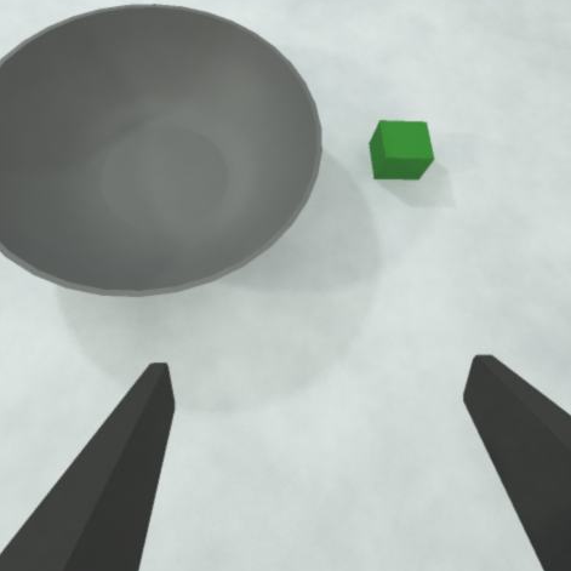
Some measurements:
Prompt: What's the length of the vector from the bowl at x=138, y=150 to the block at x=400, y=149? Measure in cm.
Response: 17.3

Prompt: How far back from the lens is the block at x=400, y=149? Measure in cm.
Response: 24.4

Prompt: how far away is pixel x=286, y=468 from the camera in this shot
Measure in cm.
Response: 20.5

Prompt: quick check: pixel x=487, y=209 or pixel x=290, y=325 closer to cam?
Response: pixel x=290, y=325

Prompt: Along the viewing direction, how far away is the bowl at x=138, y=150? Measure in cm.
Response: 24.9

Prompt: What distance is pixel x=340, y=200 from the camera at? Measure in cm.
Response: 25.7

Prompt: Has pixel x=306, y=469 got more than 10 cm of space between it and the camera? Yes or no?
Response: yes

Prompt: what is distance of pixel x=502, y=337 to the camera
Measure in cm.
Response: 23.9

